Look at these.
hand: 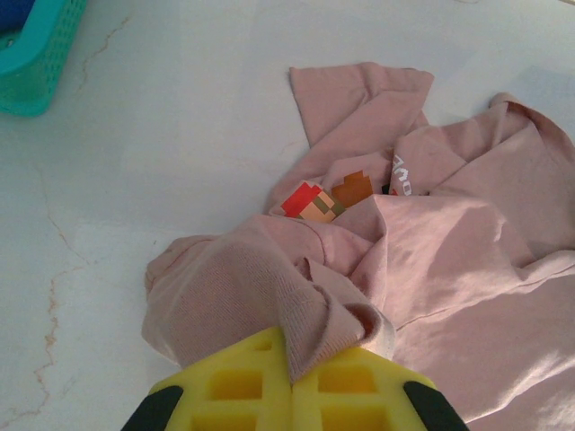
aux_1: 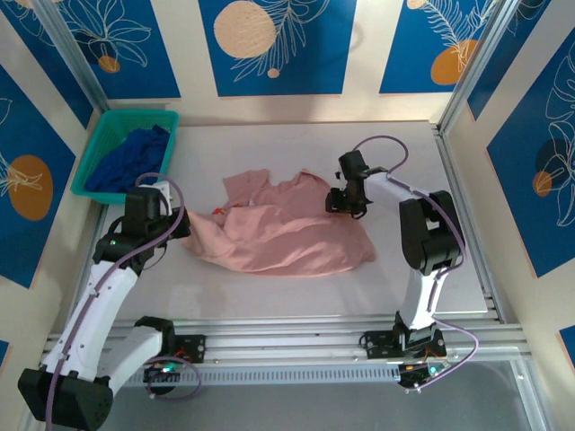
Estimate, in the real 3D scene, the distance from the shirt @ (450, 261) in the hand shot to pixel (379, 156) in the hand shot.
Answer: 0.114 metres
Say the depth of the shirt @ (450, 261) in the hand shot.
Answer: 0.296 metres
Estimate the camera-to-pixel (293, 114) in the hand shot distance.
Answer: 0.345 metres
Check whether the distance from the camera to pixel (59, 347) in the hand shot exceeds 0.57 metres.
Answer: no
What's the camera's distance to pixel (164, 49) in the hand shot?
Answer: 0.327 metres
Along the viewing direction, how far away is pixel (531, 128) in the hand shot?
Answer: 0.403 metres
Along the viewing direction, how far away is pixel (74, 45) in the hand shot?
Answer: 0.303 metres
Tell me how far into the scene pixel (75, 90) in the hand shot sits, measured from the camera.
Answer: 0.293 metres
